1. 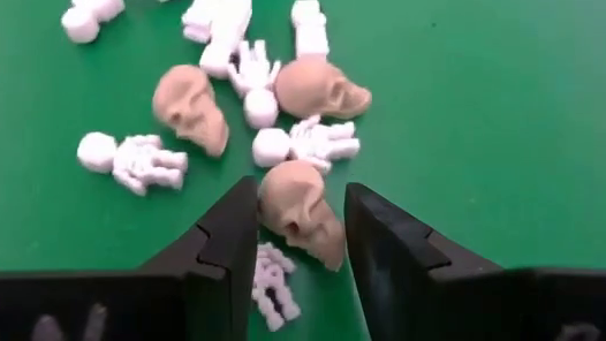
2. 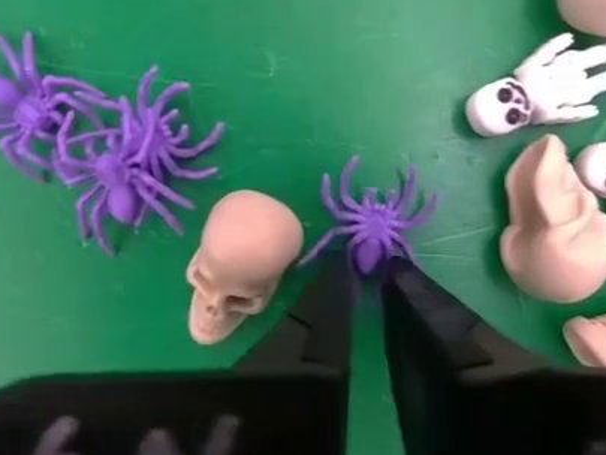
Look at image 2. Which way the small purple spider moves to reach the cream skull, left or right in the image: left.
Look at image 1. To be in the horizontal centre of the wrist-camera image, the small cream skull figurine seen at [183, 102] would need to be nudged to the right.
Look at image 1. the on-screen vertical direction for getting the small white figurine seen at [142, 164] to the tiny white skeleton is down
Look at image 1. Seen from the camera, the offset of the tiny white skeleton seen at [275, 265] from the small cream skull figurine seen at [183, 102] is 0.03 m to the right, 0.05 m down and 0.01 m back.
